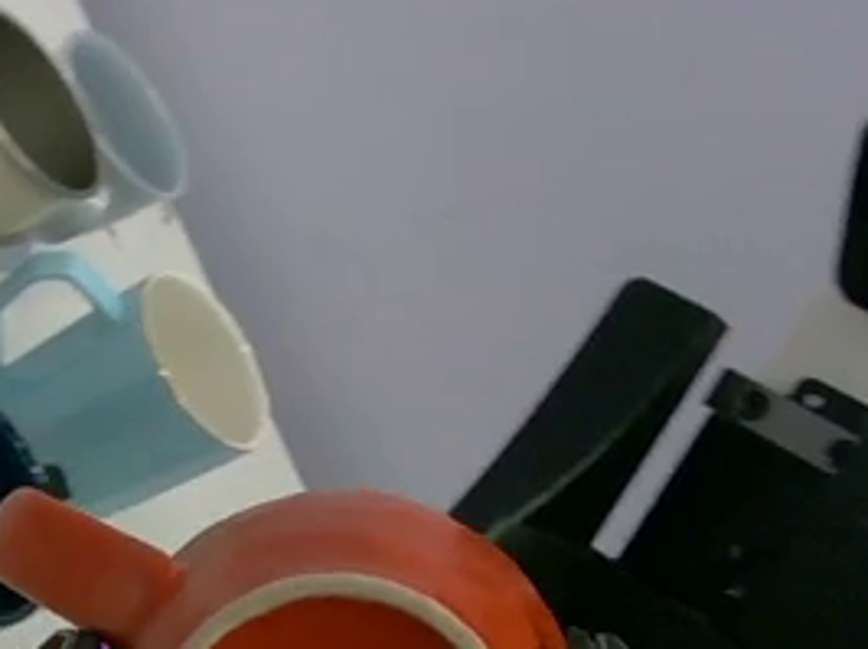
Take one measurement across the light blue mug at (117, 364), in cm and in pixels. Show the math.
Physical size ≈ 10.5 cm
Endpoints: (31, 255), (201, 470)
Apparent size = √((201 − 31)² + (470 − 255)²) = 274 px
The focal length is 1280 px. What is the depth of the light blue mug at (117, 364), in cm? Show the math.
Depth = focal length × physical size / apparent size = 1280 × 10.5 / 274 = 49.1 cm
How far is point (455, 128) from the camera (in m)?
0.82
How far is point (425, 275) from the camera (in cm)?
84.0
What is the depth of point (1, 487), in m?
0.43
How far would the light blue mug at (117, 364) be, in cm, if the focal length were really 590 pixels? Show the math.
Depth = focal length × physical size / apparent size = 590 × 10.5 / 274 = 22.6 cm
